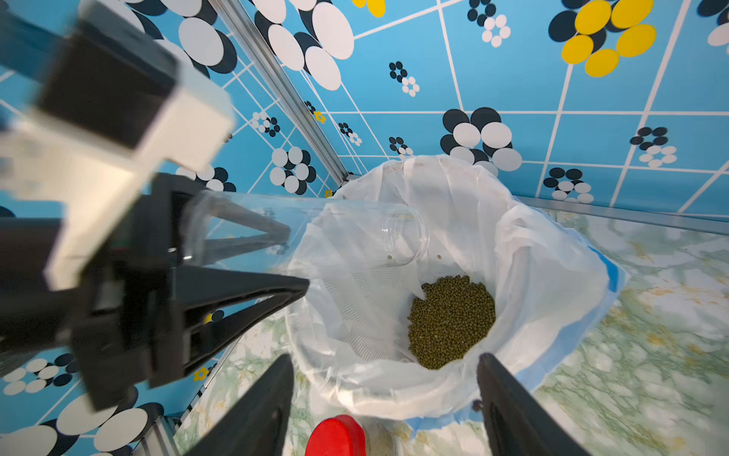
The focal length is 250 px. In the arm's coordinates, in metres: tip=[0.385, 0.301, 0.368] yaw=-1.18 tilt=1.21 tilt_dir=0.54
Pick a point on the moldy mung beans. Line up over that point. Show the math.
Moldy mung beans: pixel (451, 320)
Going straight down, the gripper lands at: (438, 410)
Error right in the image ~ -0.004 m
Error up in the image ~ 0.143 m
Image right, in the arm's axes = (cos(yaw), sin(yaw)) = (cos(-1.18), sin(-1.18)) = (0.381, -0.925)
Image up, in the arm's axes = (-sin(yaw), cos(yaw)) = (0.925, 0.381)
Move = error right * image right + error up * image up = -0.004 * (0.381, -0.925) + 0.143 * (0.925, 0.381) = (0.131, 0.058) m
New position = tip + move = (0.385, 0.301) + (0.131, 0.058) = (0.516, 0.359) m
Distance to move = sqrt(0.131**2 + 0.058**2) = 0.143 m
Lined up before the move (within 0.02 m)? 0.143 >= 0.02, so no
